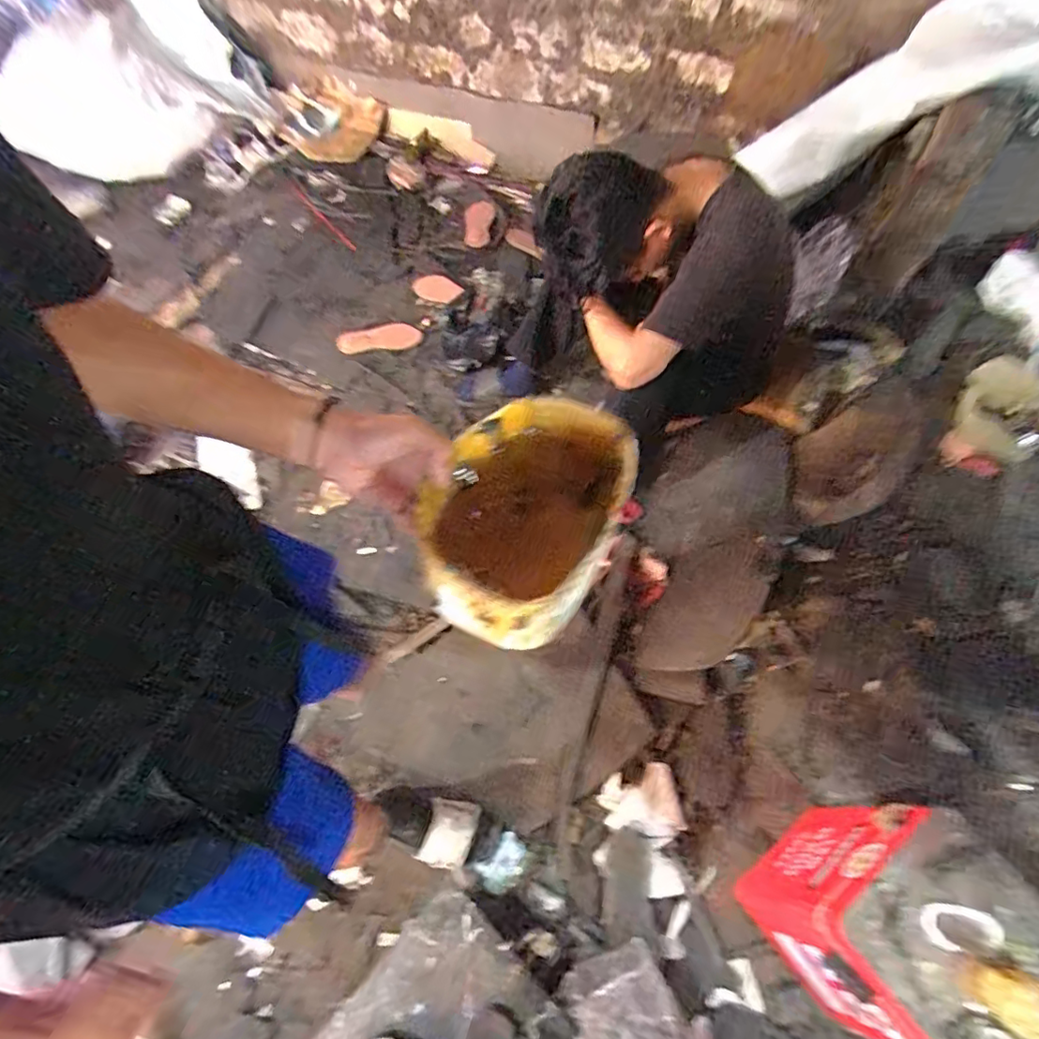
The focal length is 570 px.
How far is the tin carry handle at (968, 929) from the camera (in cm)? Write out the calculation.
Edges: (918, 925), (1005, 932)
Physical size ~ 10.8 cm
Apparent size = sqrt((1005 - 918)**2 + (932 - 925)**2) = 87 px
Depth = focal length * physical size / apparent size = 570 * 10.8 / 87 = 70.8 cm
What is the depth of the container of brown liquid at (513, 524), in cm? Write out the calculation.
Edges: (571, 399), (468, 635)
Physical size ~ 21.3 cm
Apparent size = sqrt((571 - 468)**2 + (635 - 399)**2) = 257 px
Depth = focal length * physical size / apparent size = 570 * 21.3 / 257 = 47.2 cm
